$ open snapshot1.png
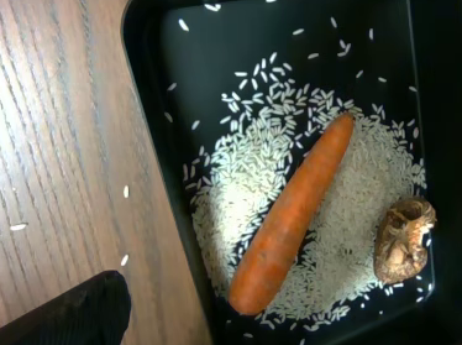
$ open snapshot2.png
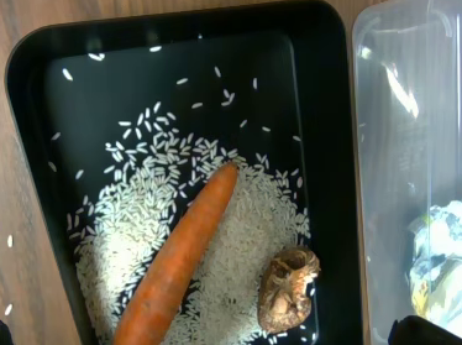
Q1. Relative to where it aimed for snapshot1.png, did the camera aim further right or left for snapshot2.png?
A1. right

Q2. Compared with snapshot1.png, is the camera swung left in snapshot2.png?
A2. no

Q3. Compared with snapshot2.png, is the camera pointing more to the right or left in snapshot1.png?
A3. left

